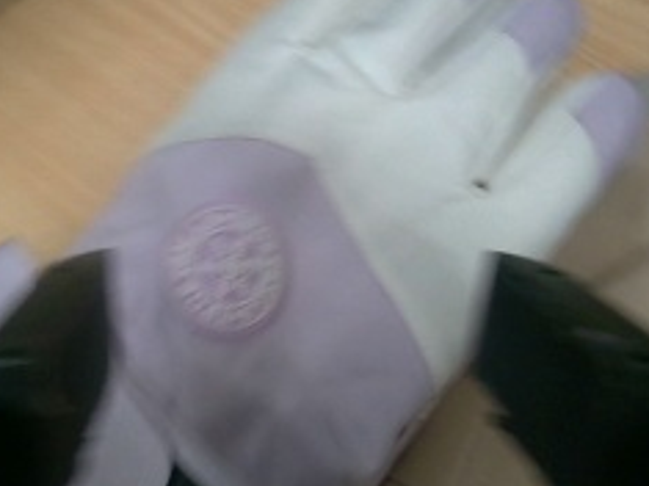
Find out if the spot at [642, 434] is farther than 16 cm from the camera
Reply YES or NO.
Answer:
NO
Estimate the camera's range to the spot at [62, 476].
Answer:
The spot at [62, 476] appears at a camera distance of 6.3 cm.
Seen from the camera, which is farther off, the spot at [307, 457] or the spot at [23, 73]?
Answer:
Measured from the camera, the farther of the spot at [307, 457] and the spot at [23, 73] is the spot at [23, 73].
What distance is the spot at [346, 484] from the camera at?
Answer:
In this image, the depth of the spot at [346, 484] is roughly 10.3 cm.
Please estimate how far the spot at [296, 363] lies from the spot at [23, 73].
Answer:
The straight-line distance between the spot at [296, 363] and the spot at [23, 73] is 20.1 cm.
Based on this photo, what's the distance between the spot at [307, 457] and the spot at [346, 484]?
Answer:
As the crow flies, the spot at [307, 457] to the spot at [346, 484] is 0.8 cm.
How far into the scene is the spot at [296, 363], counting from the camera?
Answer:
From the look of it, the spot at [296, 363] is 10.9 cm from the camera.
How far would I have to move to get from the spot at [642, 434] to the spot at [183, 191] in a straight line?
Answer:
Between the spot at [642, 434] and the spot at [183, 191], the distance is 8.7 cm.
